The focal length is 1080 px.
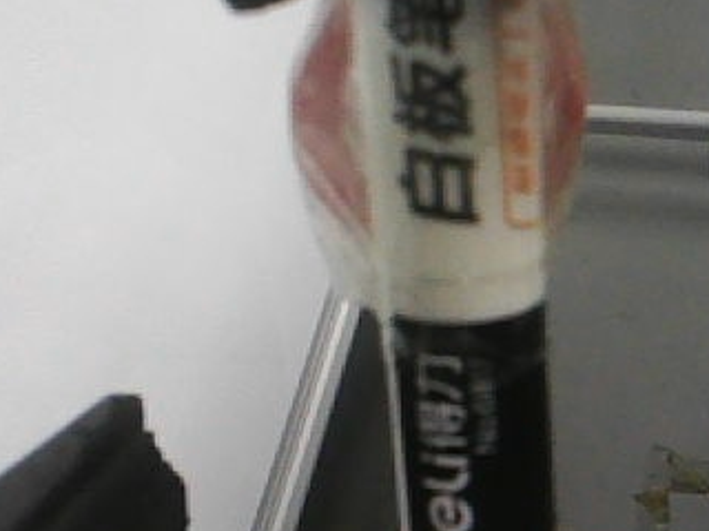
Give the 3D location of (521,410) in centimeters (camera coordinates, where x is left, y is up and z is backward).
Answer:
(-1.4, -1.2, -8.8)

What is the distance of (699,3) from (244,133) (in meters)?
1.079

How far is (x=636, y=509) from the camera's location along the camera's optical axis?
3.521 feet

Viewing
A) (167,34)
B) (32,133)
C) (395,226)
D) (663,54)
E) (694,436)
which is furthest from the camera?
(663,54)

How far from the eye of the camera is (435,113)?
3.09 inches

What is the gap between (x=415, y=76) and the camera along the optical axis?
78 millimetres

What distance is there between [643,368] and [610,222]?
0.187 m

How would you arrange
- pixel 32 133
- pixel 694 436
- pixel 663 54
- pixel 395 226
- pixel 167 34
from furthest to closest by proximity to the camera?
pixel 663 54
pixel 694 436
pixel 167 34
pixel 32 133
pixel 395 226

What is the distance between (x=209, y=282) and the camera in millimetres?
409

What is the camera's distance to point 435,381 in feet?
0.287

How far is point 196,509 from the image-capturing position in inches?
15.76

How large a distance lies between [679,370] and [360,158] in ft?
3.626

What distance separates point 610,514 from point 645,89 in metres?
0.529

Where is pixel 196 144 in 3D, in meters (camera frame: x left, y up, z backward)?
(0.058, 0.045, -0.409)

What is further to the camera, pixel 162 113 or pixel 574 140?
pixel 162 113

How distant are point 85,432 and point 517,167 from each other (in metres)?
0.050

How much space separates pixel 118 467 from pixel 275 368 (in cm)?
32.0

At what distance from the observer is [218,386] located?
0.409 meters

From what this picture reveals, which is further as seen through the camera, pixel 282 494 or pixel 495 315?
pixel 282 494

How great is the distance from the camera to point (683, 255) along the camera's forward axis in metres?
1.189

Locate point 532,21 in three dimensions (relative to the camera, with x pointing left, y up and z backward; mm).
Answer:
(-13, 18, -78)

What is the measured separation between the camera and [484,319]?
0.278 feet

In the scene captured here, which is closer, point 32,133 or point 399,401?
point 399,401
